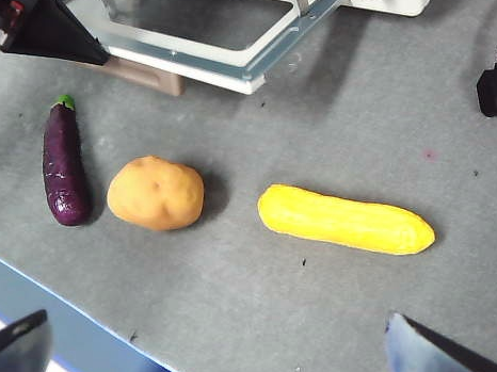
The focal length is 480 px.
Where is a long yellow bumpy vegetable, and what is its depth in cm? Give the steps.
Location: (346, 219)
Endpoints: (257, 204), (436, 238)
Size in the image = sqrt((436 - 257)**2 + (238 - 204)**2) = 182 px
Actual size ~ 13.6 cm
Distance from the camera = focal length * actual size / size in the image = 480 * 13.6 / 182 = 35.9 cm
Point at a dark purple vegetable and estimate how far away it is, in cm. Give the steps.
Location: (66, 166)
Endpoints: (43, 165), (81, 158)
Size in the image = sqrt((81 - 43)**2 + (165 - 158)**2) = 39 px
Actual size ~ 3.8 cm
Distance from the camera = focal length * actual size / size in the image = 480 * 3.8 / 39 = 46.8 cm
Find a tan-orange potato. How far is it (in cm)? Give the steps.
Location: (155, 192)
Endpoints: (112, 180), (201, 207)
Size in the image = sqrt((201 - 112)**2 + (207 - 180)**2) = 93 px
Actual size ~ 8.5 cm
Distance from the camera = focal length * actual size / size in the image = 480 * 8.5 / 93 = 43.9 cm
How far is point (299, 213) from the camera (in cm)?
37.1
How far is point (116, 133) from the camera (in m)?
0.51
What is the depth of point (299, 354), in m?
0.37
